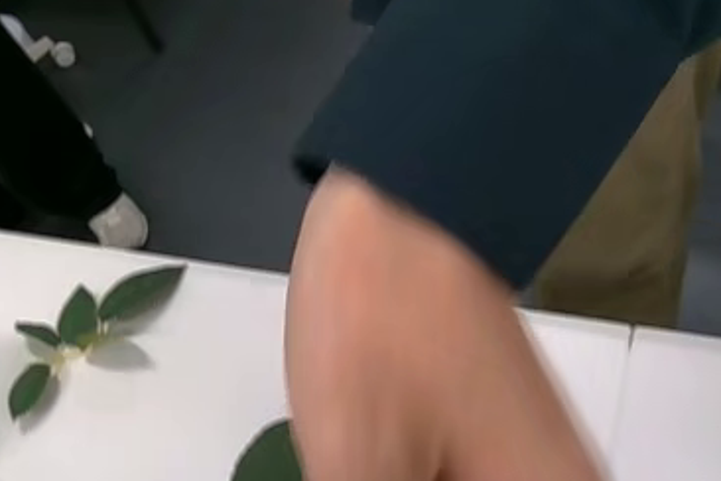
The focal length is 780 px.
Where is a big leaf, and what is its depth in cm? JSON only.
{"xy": [142, 290], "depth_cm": 60.5}
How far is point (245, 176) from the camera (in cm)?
173.6
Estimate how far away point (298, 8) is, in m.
2.074
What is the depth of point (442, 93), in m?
0.184
